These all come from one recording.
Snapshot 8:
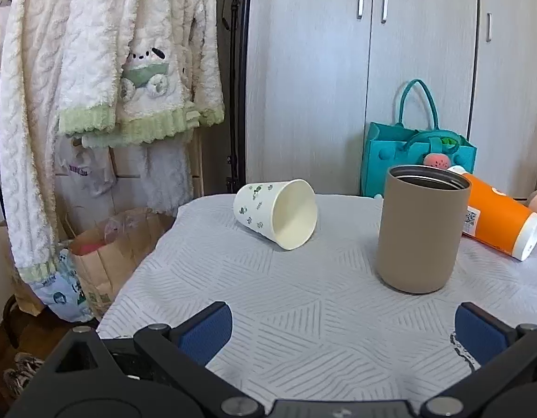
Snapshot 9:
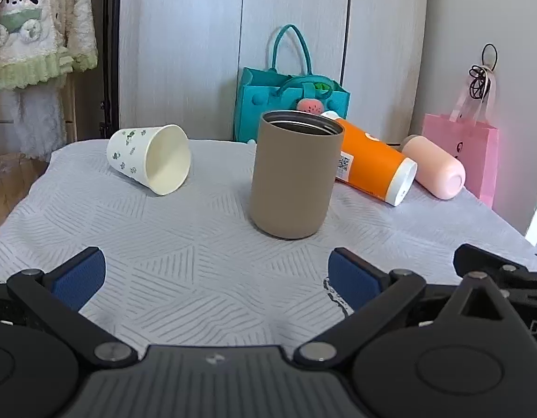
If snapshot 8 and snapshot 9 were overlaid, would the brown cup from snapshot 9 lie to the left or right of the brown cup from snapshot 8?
Left.

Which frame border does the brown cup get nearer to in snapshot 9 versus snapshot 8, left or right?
Left.

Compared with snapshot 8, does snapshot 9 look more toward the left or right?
Right.

